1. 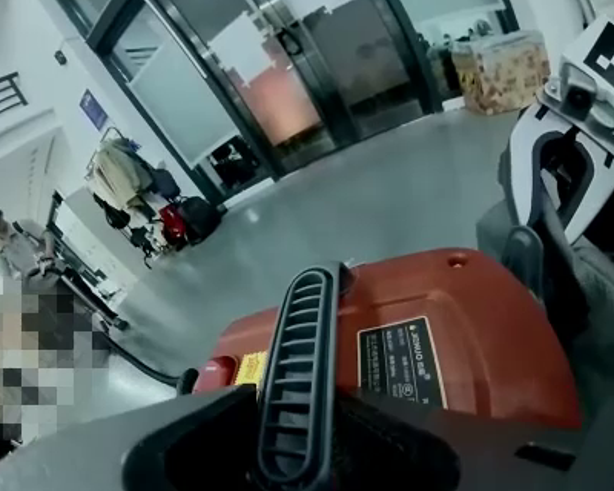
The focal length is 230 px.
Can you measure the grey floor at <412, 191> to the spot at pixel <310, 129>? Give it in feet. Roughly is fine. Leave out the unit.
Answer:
5
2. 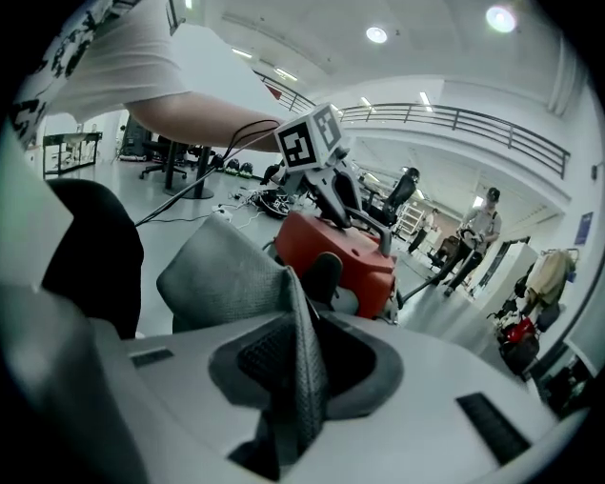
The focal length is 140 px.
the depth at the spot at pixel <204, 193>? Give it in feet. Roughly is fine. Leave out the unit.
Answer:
5
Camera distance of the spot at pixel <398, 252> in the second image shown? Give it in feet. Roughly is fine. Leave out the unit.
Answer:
8
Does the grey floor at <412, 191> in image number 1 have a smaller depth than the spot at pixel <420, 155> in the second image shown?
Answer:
yes
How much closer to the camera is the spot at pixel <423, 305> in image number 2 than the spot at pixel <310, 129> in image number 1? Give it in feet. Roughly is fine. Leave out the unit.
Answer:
4
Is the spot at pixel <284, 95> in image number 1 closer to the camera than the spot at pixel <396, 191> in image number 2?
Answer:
no
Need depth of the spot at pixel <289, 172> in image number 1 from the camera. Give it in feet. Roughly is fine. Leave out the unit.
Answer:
8
